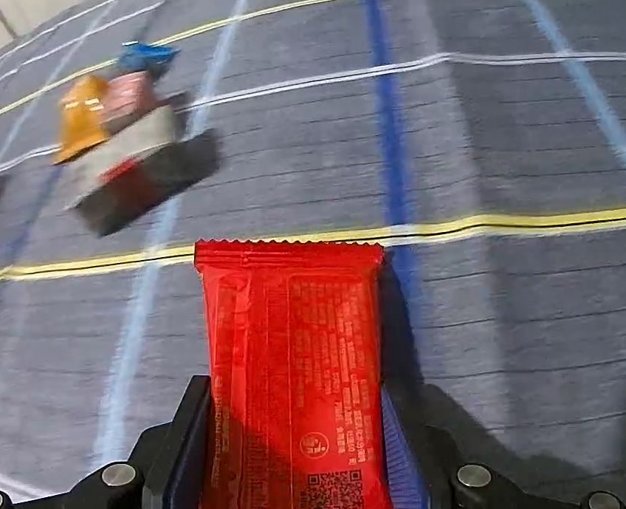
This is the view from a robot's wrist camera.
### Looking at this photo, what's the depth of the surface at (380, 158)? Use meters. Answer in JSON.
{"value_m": 0.19}

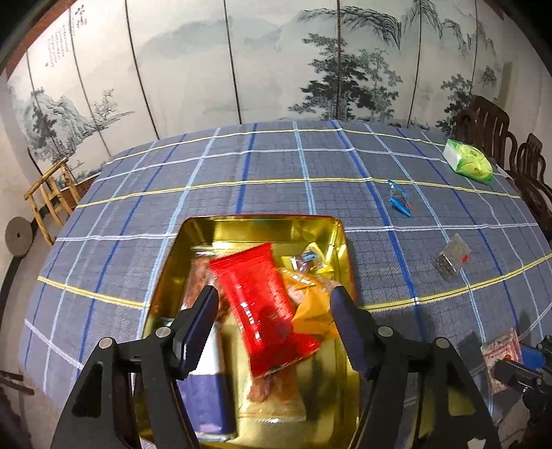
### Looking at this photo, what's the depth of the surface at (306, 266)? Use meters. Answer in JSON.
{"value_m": 0.21}

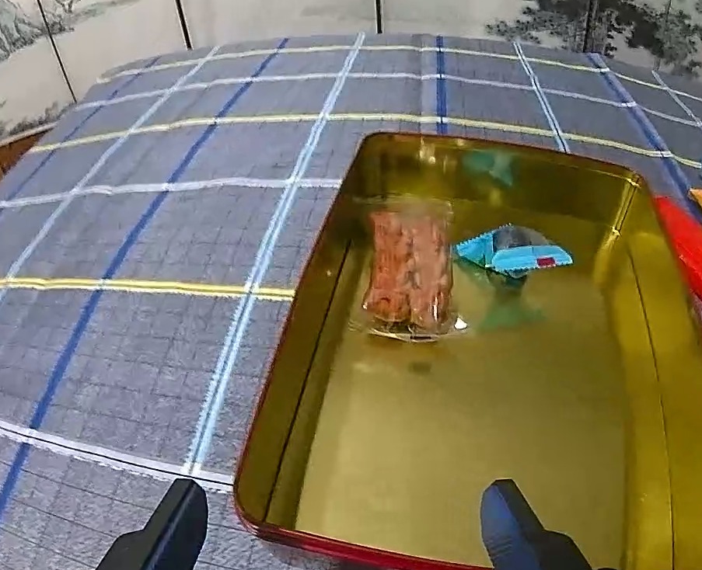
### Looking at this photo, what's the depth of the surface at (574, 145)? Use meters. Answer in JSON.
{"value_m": 0.37}

